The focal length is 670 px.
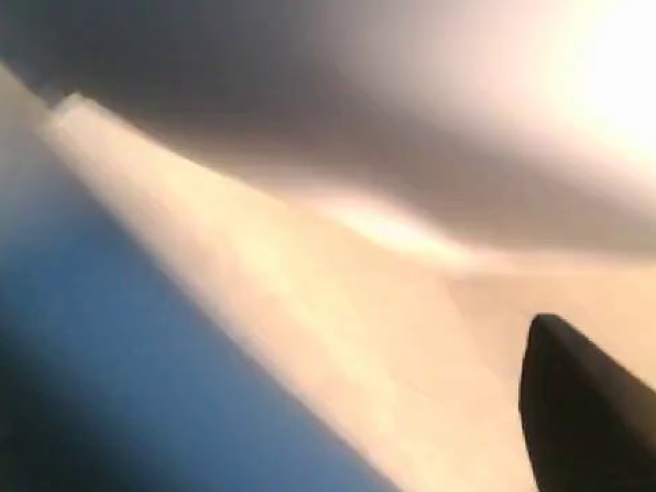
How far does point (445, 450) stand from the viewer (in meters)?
0.227

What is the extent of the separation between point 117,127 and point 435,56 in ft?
0.433

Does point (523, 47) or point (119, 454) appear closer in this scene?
point (119, 454)

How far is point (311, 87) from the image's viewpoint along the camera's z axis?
245mm

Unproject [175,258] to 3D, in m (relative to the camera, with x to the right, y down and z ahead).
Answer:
(-0.059, 0.004, 0.263)

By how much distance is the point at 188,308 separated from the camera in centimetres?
26.0

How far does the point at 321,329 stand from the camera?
0.243 metres

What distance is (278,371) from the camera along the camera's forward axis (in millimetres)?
247

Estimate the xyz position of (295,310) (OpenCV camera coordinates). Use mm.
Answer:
(-12, 23, 246)

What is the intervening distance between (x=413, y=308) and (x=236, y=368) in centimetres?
7.0

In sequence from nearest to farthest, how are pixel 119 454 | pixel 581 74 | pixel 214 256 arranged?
pixel 119 454 < pixel 581 74 < pixel 214 256

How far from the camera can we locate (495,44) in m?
0.222

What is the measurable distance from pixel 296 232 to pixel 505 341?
0.082 metres

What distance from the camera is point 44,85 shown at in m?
0.288

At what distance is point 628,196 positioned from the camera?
0.682ft

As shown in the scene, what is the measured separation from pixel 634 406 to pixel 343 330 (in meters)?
0.155
